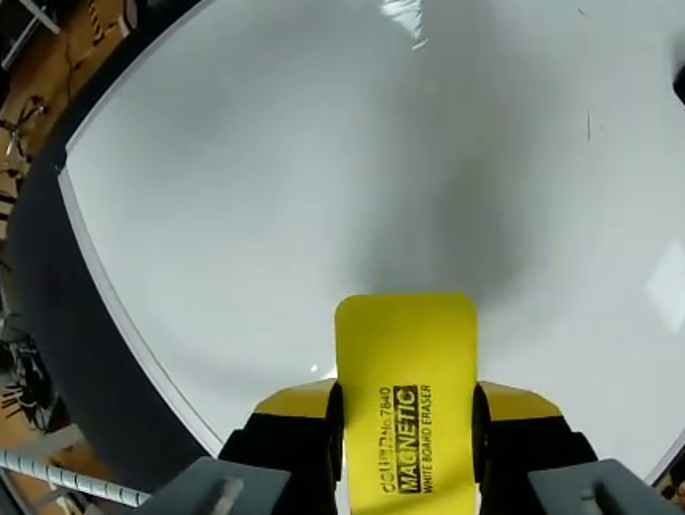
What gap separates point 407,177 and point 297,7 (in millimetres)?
169

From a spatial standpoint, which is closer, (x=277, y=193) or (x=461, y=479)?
(x=461, y=479)

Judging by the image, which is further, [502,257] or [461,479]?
[502,257]

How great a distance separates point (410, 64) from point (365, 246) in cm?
12.4

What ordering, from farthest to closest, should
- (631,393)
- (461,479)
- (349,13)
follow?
(349,13) > (631,393) > (461,479)

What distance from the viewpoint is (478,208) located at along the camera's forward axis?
0.18 meters

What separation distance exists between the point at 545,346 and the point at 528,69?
188 mm

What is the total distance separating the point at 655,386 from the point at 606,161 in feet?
0.57

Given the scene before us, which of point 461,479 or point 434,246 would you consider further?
point 434,246

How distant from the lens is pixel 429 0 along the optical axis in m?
0.19

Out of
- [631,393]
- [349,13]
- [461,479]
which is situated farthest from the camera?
[349,13]

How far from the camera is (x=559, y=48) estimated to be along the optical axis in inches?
6.97

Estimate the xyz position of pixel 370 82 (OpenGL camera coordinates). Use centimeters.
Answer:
(1.4, 11.2, -19.5)

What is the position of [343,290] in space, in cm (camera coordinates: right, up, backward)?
(0.0, -1.9, -19.0)

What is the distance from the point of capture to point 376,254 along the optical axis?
0.19 m

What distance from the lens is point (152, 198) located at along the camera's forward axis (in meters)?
0.21

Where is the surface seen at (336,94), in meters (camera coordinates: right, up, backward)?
(-0.007, 0.103, -0.198)

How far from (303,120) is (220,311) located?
13.0cm

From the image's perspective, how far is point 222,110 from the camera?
0.21 meters

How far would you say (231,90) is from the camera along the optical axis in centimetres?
21.0

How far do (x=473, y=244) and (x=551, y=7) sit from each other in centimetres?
22.1

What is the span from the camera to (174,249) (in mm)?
208

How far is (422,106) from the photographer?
0.622 feet
